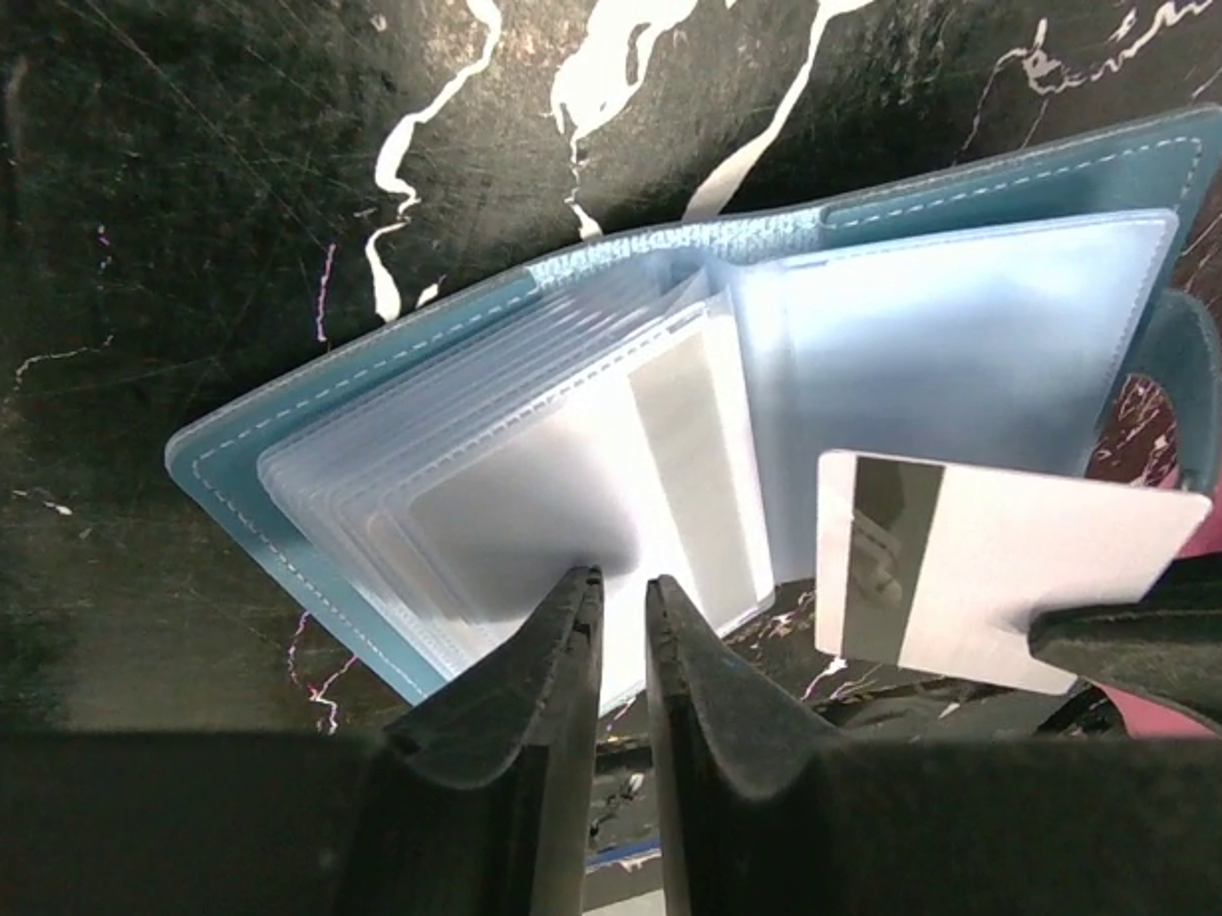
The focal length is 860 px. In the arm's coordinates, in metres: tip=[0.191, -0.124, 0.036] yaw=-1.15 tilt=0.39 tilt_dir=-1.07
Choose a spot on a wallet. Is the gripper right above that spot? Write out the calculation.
Wallet: pixel (593, 416)
Where the gripper would land: (613, 575)
Error right in the image ≈ -0.003 m
Error up in the image ≈ 0.038 m
Image right, in the arm's axes = (cos(yaw), sin(yaw)) = (cos(-1.15), sin(-1.15)) = (0.408, -0.913)
Image up, in the arm's axes = (-sin(yaw), cos(yaw)) = (0.913, 0.408)
Move = error right × image right + error up × image up = -0.003 × (0.408, -0.913) + 0.038 × (0.913, 0.408) = (0.033, 0.018) m
Goal = tip + move = (0.191, -0.124) + (0.033, 0.018) = (0.224, -0.106) m
Distance to move = √(0.033² + 0.018²) = 0.038 m
Lined up (within 0.02 m)? 0.038 ≥ 0.02, so no
